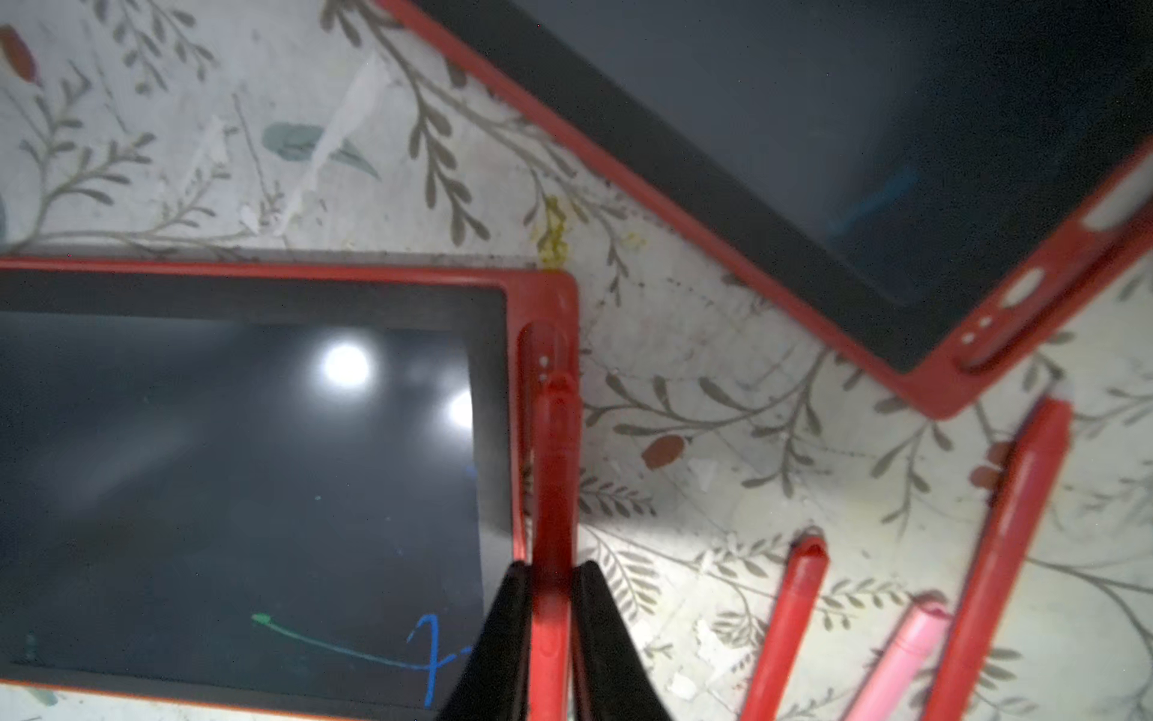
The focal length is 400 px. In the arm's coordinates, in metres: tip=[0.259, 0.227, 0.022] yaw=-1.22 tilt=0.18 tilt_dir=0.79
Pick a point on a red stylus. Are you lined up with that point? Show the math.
Red stylus: at (958, 679)
Spot straight below the gripper: (561, 583)
Offset right in the picture ≈ 0.108 m
Offset up in the picture ≈ -0.034 m
Picture right, in the arm's axes = (cos(yaw), sin(yaw)) = (cos(-1.22), sin(-1.22)) = (0.344, -0.939)
Picture up, in the arm's axes = (-sin(yaw), cos(yaw)) = (0.939, 0.344)
Move = offset right * picture right + offset up * picture up = 0.108 * (0.344, -0.939) + (-0.034) * (0.939, 0.344) = (0.005, -0.113) m
Goal = tip + move = (0.259, 0.227) + (0.005, -0.113) = (0.264, 0.114) m
Length of the move = sqrt(0.005^2 + (-0.113)^2) = 0.113 m
Lined up (within 0.02 m)? 0.113 >= 0.02, so no
